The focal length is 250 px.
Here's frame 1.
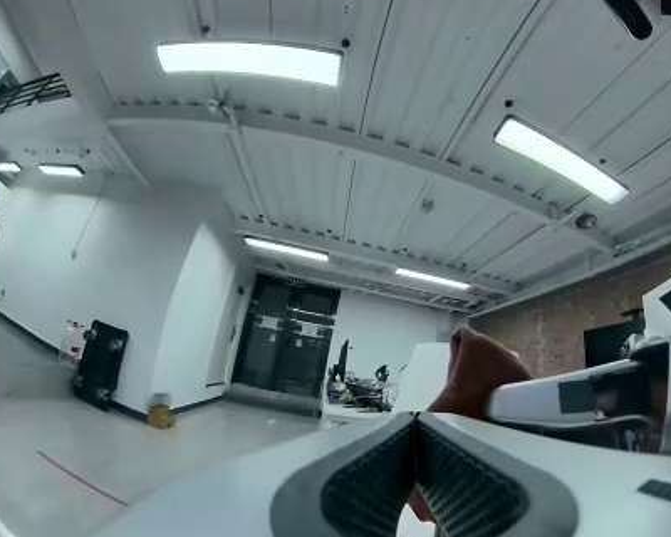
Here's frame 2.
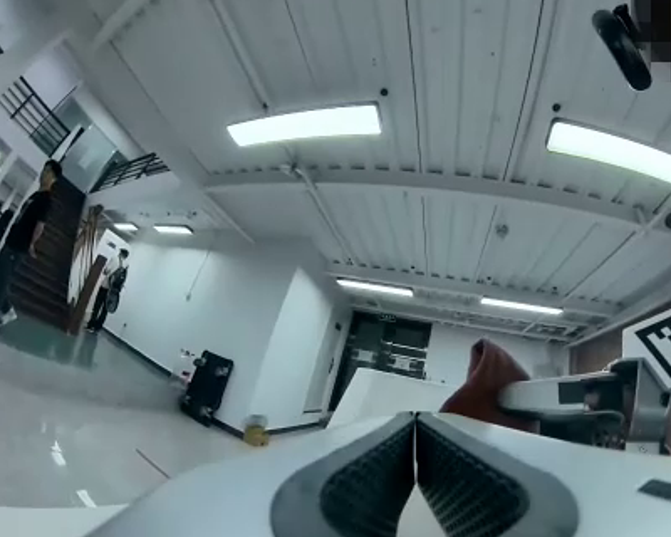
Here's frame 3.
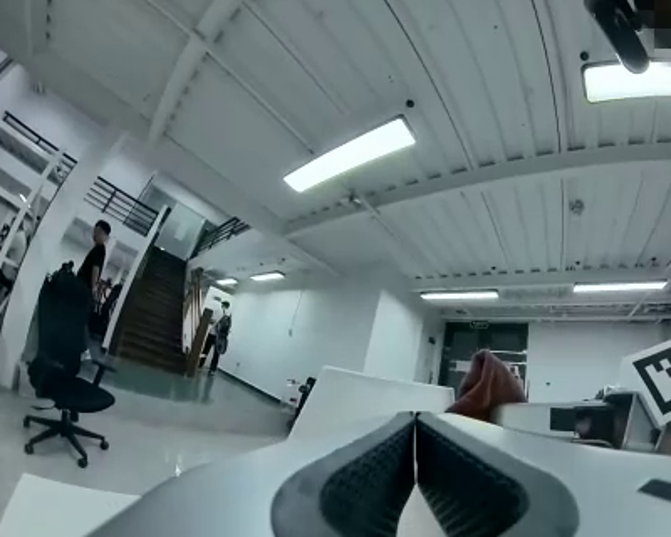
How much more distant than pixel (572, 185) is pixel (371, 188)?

about 1.05 m

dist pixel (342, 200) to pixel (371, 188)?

about 0.39 m

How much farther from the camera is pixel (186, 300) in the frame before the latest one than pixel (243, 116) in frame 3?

1.79 m

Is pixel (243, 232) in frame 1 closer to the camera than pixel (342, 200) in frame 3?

nope

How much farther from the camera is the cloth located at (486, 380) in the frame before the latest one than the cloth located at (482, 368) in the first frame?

0.04 m

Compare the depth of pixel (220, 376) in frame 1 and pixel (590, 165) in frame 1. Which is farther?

pixel (220, 376) in frame 1

